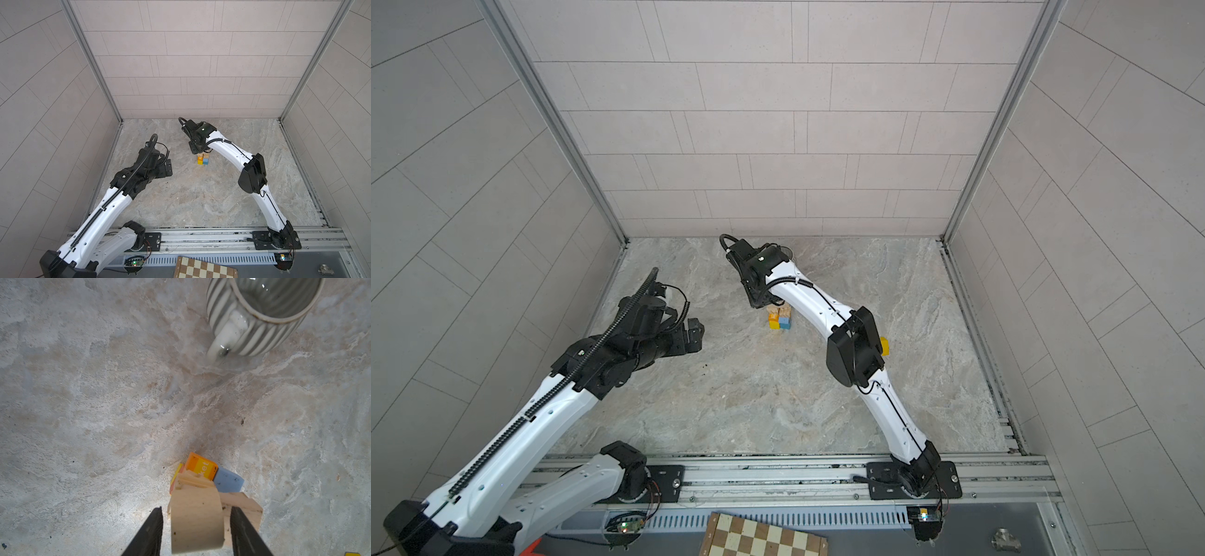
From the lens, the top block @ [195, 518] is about 9cm away.
